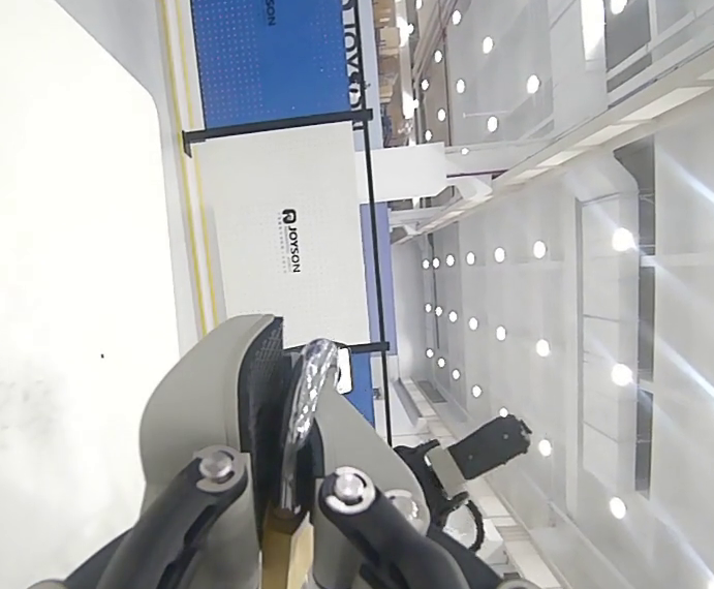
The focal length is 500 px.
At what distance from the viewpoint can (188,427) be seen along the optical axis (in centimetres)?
9.8

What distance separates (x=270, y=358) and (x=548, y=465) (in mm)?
6559

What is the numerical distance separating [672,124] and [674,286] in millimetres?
1351

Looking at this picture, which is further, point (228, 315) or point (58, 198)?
point (228, 315)

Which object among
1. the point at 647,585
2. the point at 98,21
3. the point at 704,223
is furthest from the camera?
the point at 647,585

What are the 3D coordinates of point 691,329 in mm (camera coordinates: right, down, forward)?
(2792, 297, 4373)

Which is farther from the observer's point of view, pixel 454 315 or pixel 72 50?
pixel 454 315

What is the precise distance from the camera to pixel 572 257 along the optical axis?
556.2 cm

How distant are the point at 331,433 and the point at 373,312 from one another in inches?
114.57

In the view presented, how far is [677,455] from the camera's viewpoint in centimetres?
445.0

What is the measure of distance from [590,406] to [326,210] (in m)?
3.93

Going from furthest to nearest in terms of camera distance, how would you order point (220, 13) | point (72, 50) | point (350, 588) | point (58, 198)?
1. point (220, 13)
2. point (72, 50)
3. point (58, 198)
4. point (350, 588)

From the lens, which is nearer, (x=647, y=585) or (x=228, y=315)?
(x=228, y=315)

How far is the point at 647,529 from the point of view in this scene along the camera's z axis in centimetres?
466.8

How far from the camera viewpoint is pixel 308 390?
11.3cm

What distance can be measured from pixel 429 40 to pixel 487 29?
3.349ft

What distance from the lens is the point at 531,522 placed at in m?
5.99

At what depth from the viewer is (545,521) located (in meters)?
5.82

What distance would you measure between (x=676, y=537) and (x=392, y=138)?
5.61 m

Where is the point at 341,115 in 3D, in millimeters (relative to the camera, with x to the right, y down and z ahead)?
(-93, -986, 2891)

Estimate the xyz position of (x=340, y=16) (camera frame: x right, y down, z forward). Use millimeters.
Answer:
(-96, -1481, 2825)

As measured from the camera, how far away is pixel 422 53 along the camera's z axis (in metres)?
7.14

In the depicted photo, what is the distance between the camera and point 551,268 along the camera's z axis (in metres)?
5.88
